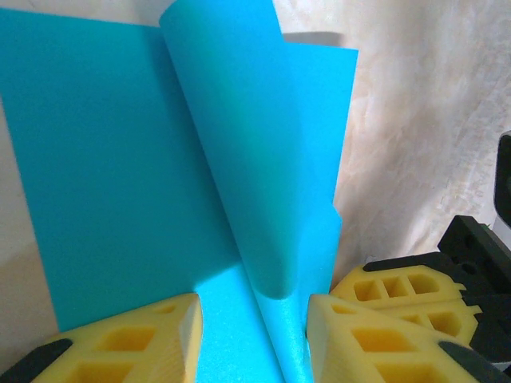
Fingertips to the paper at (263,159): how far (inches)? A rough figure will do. 2
